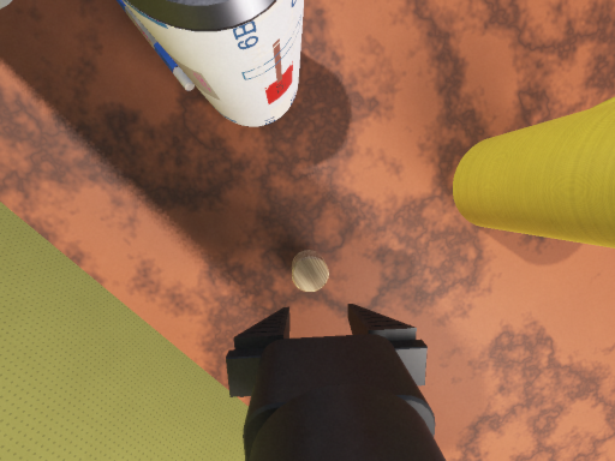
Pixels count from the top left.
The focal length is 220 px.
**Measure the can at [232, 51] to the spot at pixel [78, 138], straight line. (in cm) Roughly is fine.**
about 17 centimetres

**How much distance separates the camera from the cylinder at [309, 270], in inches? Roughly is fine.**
about 7 inches

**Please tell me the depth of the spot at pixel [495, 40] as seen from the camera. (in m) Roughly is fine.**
about 0.18 metres

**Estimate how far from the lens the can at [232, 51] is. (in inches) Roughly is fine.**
about 3 inches

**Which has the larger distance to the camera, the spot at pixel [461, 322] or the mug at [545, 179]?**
the spot at pixel [461, 322]

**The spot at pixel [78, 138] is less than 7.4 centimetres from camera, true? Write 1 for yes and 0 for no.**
0

